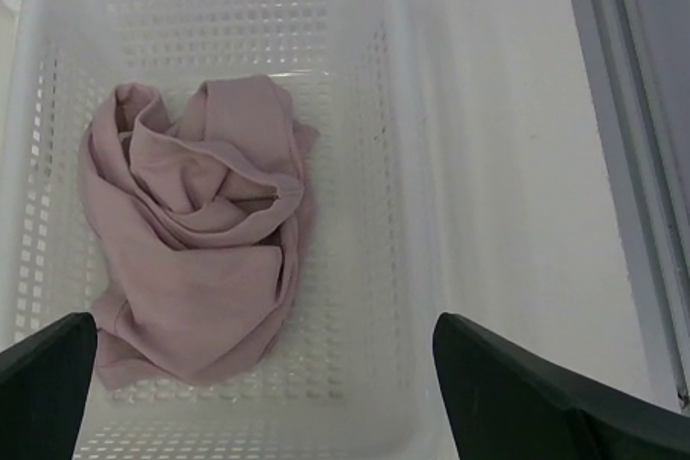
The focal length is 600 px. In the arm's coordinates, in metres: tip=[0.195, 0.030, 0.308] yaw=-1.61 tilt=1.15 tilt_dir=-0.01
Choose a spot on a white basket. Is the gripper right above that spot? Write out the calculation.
White basket: pixel (340, 407)
Where the gripper would land: (297, 388)
Error right in the image ≈ 0.031 m
Error up in the image ≈ -0.014 m
Image right, in the arm's axes = (cos(yaw), sin(yaw)) = (cos(-1.61), sin(-1.61)) = (-0.039, -0.999)
Image up, in the arm's axes = (-sin(yaw), cos(yaw)) = (0.999, -0.039)
Move = error right * image right + error up * image up = 0.031 * (-0.039, -0.999) + (-0.014) * (0.999, -0.039) = (-0.015, -0.030) m
Target = tip + move = (0.195, 0.030) + (-0.015, -0.030) = (0.180, 0.000) m
Distance to move = sqrt((-0.015)^2 + (-0.030)^2) = 0.034 m
Lined up (within 0.02 m)? 0.034 >= 0.02, so no
